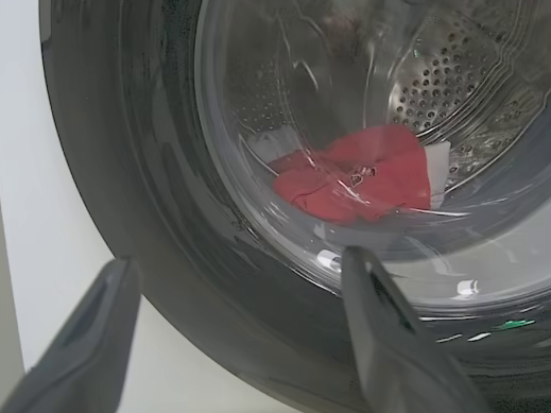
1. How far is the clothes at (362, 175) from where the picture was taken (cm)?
Around 42.5 cm
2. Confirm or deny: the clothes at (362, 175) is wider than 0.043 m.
Yes
